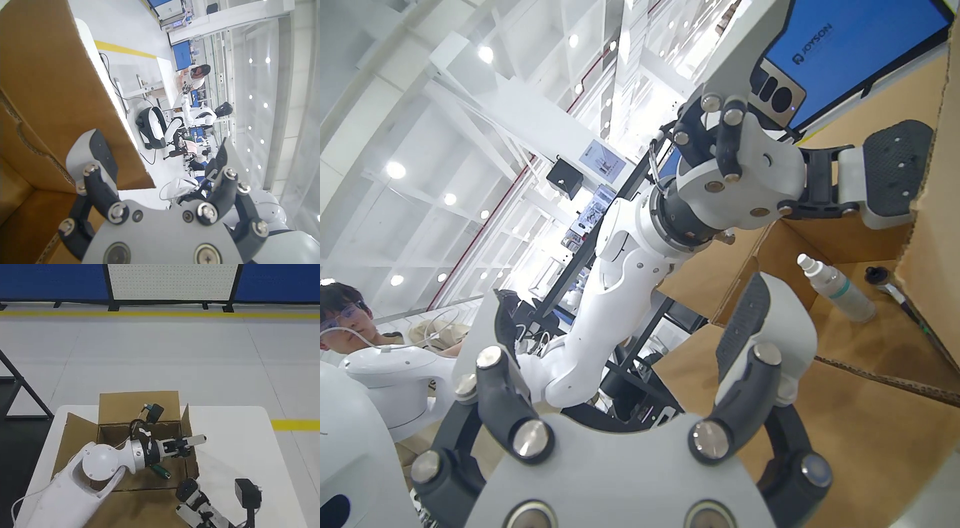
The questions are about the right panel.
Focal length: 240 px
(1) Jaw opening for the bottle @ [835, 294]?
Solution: 3.9 cm
